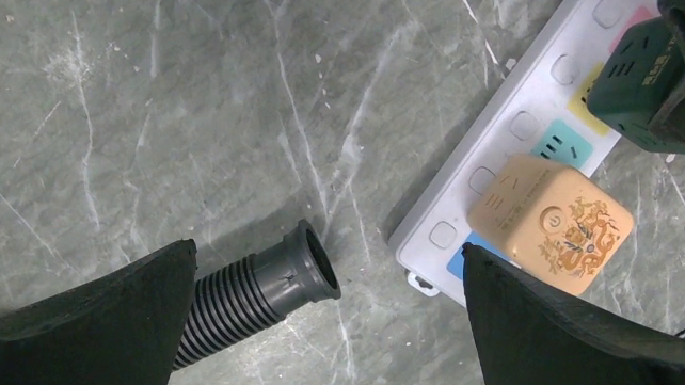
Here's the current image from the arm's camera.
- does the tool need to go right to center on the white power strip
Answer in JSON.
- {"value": true}
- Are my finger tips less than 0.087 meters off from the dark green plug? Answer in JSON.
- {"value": false}
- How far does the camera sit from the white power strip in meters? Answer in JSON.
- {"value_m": 0.283}
